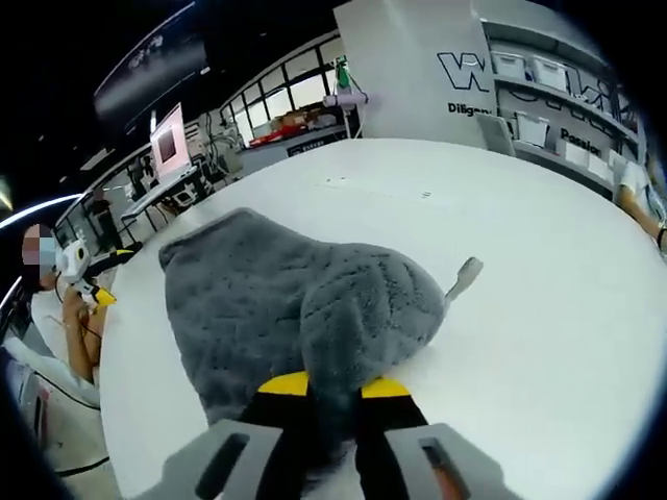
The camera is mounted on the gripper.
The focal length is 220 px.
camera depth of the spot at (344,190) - 0.411 meters
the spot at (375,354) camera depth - 0.093 meters
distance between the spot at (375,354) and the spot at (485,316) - 0.125 meters
